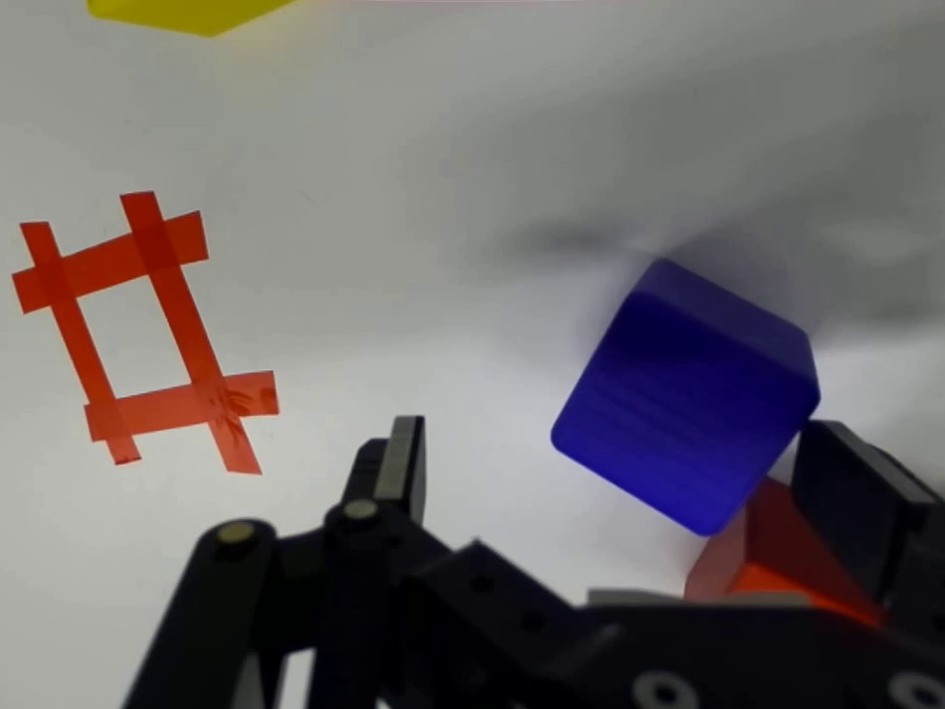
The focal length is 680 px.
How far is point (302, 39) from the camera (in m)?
0.225
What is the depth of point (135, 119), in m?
0.261
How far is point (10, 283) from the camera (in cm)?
31.5
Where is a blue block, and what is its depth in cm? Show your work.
Pixel: (690, 406)
Opposite edges: (600, 343), (782, 451)
Span in pixels = √((782 − 600)² + (451 − 343)²) = 212 px
True span ≈ 4.9 cm
Distance = focal length × true span / span in pixels = 680 × 4.9 / 212 = 15.7 cm
